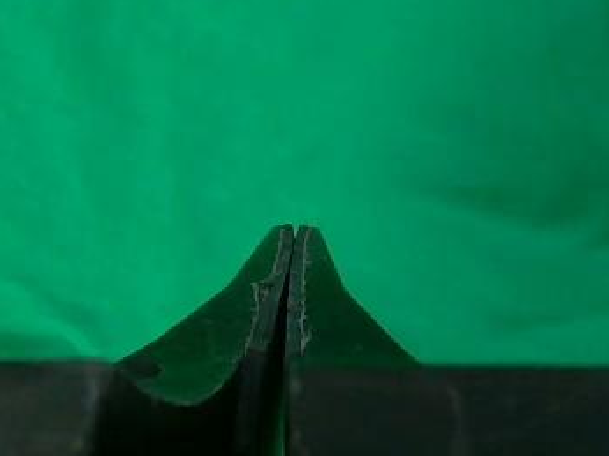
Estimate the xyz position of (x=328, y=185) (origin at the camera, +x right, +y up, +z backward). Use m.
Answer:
(0.008, 0.014, -0.224)

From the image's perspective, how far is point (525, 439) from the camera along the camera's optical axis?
0.032 metres

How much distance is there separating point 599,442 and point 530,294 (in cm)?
21.2

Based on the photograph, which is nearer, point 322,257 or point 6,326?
point 322,257

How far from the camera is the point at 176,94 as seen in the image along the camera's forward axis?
0.217m

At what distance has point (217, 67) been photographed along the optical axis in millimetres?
213

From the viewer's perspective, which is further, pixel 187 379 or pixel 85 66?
pixel 85 66

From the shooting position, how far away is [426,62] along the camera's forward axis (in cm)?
21.0

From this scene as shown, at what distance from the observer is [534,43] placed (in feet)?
0.679

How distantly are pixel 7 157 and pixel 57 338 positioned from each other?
0.213 feet

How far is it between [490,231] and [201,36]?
0.112 metres

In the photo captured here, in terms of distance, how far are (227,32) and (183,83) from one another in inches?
0.84

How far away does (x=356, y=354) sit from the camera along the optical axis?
0.082m

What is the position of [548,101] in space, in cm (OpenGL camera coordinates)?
(7.7, 4.0, -21.3)

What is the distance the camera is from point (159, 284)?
0.238 m

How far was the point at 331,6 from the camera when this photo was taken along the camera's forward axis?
8.10 inches

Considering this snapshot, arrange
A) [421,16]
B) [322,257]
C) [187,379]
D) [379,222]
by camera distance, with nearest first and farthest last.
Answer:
[187,379], [322,257], [421,16], [379,222]

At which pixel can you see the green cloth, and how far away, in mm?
(183, 2), 207 mm
